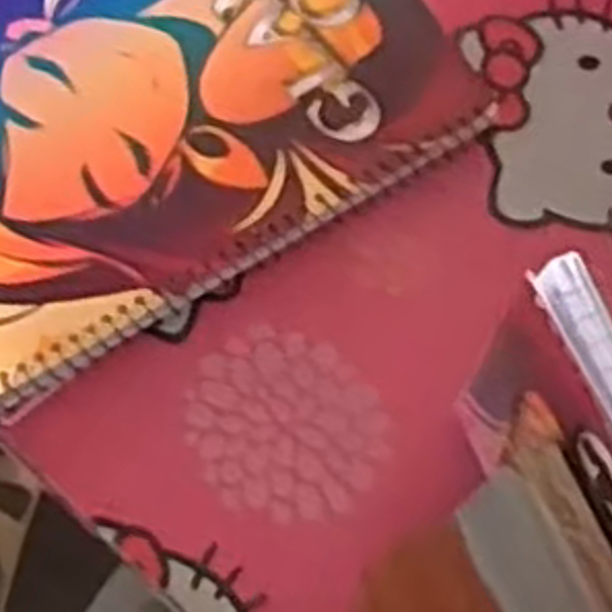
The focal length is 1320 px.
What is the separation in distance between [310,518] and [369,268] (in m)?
0.09

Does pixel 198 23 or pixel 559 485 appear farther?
pixel 198 23

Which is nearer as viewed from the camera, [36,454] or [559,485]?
[559,485]

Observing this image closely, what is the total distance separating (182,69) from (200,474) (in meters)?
0.14

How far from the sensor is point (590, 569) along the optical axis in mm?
316

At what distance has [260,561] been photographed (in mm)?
427

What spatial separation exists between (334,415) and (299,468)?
0.02 m

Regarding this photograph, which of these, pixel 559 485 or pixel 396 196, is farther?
pixel 396 196

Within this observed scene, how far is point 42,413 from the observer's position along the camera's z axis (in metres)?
0.44

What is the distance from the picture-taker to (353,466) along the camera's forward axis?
0.44 metres

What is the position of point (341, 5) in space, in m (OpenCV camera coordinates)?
(0.012, -0.106, 0.467)

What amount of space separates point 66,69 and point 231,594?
0.621 ft

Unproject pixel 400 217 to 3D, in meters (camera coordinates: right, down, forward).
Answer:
(0.033, -0.031, 0.455)

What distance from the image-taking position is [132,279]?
0.44m

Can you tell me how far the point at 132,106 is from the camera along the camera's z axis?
45.5cm

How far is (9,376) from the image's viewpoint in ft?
1.39

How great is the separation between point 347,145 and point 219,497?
0.13 metres

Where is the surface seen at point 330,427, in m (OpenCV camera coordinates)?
(0.008, 0.041, 0.440)

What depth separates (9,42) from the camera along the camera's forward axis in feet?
1.51

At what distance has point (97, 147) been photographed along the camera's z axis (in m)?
0.45

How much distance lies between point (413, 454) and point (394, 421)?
13 millimetres
